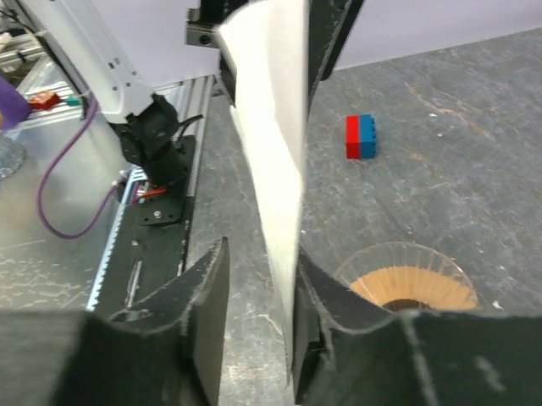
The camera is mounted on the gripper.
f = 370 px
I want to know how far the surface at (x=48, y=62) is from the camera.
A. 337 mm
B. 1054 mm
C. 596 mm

B.

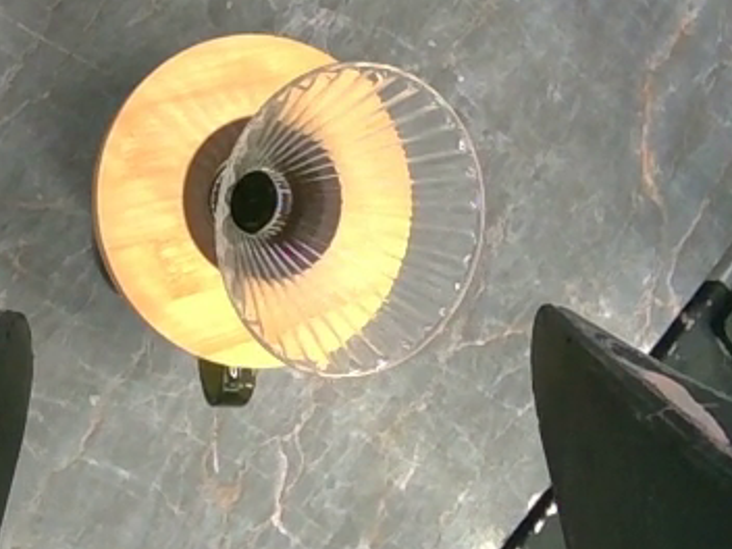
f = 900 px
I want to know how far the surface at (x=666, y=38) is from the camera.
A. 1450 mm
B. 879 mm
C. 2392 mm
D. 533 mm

D.

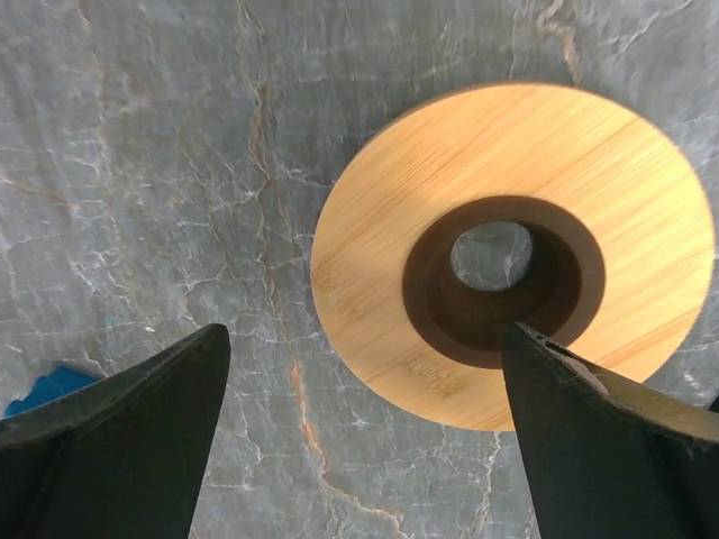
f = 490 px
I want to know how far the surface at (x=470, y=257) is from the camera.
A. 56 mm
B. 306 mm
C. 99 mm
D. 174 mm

D.

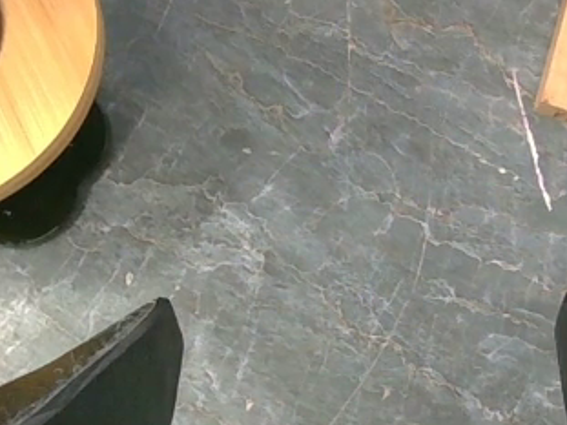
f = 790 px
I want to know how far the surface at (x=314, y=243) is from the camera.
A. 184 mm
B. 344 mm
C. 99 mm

B.

